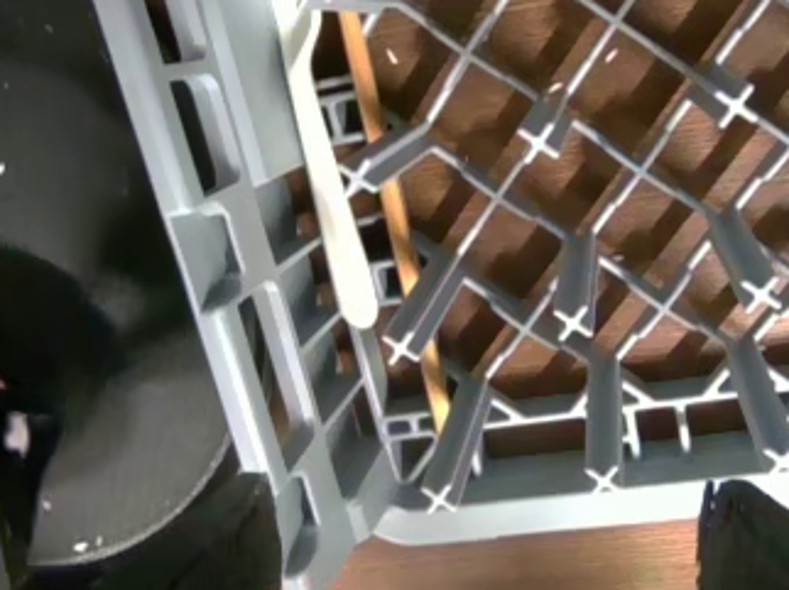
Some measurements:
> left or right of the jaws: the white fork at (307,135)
Left, as far as I can tell.
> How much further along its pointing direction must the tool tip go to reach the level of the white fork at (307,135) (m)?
Something like 0.211 metres.
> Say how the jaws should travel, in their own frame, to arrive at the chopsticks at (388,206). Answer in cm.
The fingertips will meet the chopsticks at (388,206) after a gripper-frame move of 4.0 centimetres to the left, 4.7 centimetres down and 20.7 centimetres forward.
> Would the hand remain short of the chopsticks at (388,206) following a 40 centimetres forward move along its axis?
no
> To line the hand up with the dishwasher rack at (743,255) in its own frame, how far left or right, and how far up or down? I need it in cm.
It's 8.1 centimetres to the right and 4.3 centimetres down in the gripper's frame.
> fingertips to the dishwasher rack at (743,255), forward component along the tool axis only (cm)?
Something like 15.8 centimetres.
